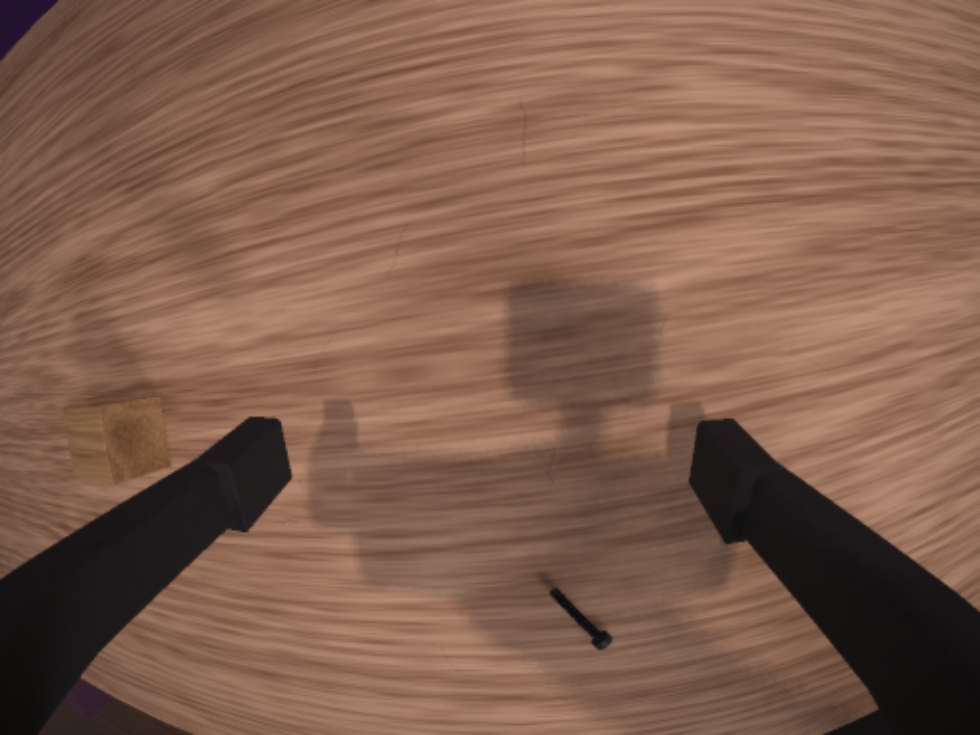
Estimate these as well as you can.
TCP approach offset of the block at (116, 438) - 17 mm
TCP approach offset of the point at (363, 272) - 56 mm
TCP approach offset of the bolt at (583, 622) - 15 mm
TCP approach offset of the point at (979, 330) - 34 mm
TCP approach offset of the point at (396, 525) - 33 mm
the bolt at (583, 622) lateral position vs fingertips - right by 33 mm
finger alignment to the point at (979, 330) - right by 222 mm, up by 26 mm
